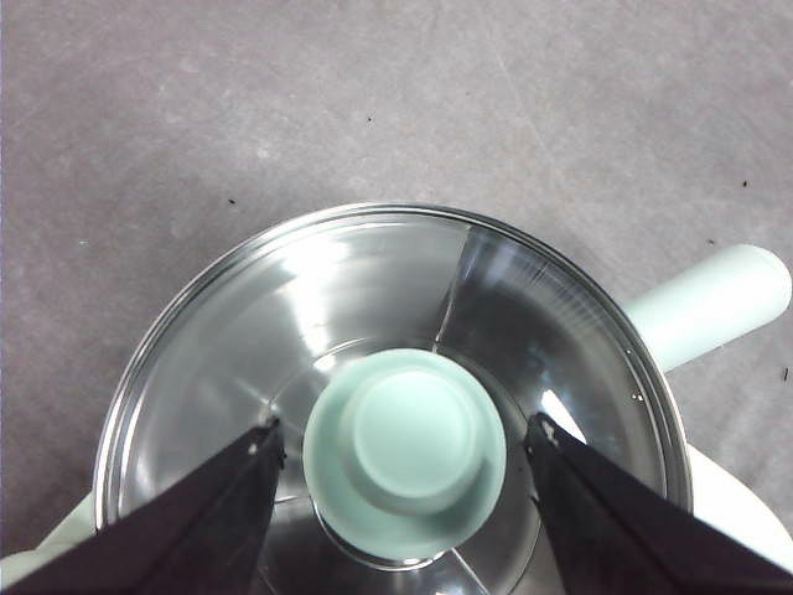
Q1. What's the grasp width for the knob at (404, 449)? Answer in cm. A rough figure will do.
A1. 5 cm

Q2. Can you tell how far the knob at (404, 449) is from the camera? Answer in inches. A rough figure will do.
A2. 5 in

